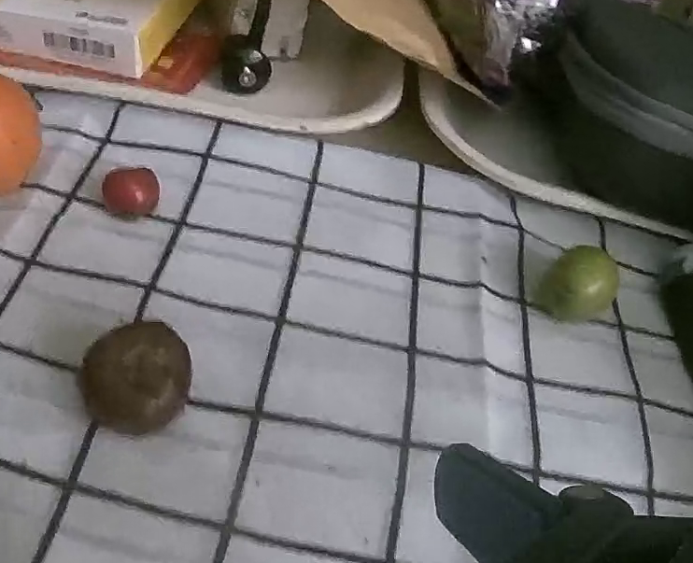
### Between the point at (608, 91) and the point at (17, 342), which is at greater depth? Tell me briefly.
I think the point at (608, 91).

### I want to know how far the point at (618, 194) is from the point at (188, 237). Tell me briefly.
About 18.8 centimetres, straight-line.

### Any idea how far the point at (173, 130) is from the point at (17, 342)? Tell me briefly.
12.8 centimetres or so.

